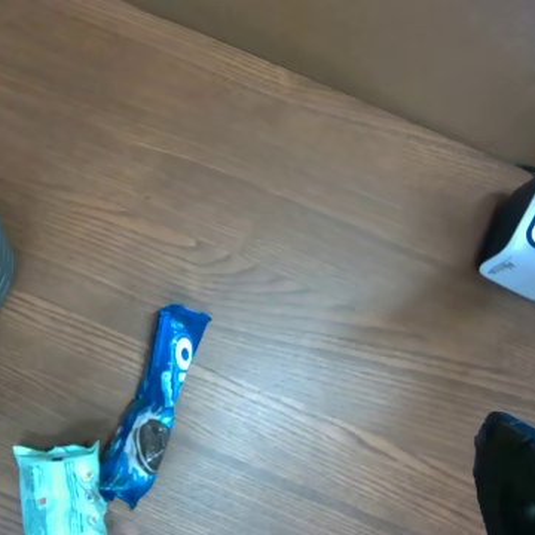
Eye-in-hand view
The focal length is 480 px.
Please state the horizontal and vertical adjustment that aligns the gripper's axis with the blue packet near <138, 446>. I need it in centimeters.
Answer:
7 centimeters left, then 26 centimeters down
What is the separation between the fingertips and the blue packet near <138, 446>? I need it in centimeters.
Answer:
36 centimeters
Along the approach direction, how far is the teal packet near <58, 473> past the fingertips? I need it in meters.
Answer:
0.22 meters
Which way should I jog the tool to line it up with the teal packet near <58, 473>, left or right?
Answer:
left
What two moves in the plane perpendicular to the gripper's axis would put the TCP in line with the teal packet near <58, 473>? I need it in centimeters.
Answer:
13 centimeters left, then 27 centimeters down
